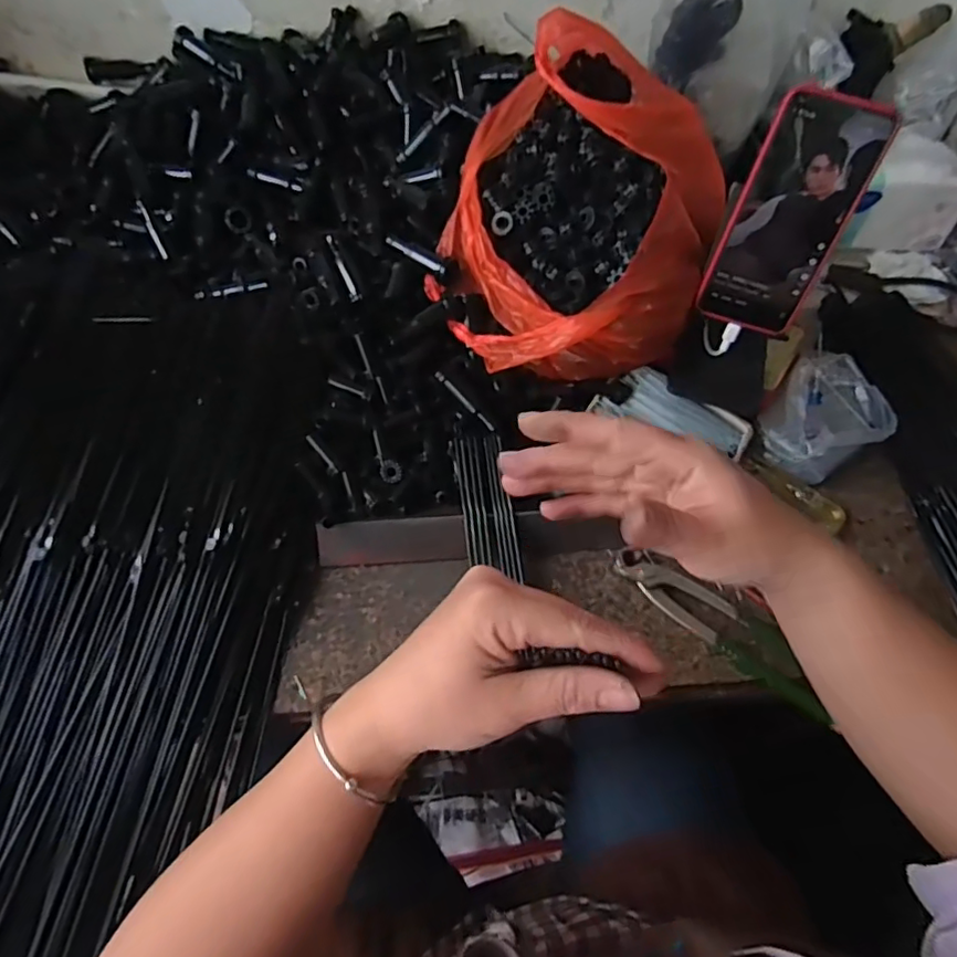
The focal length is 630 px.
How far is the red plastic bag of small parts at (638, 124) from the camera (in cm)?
53.2
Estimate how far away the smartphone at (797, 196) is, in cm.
46.6
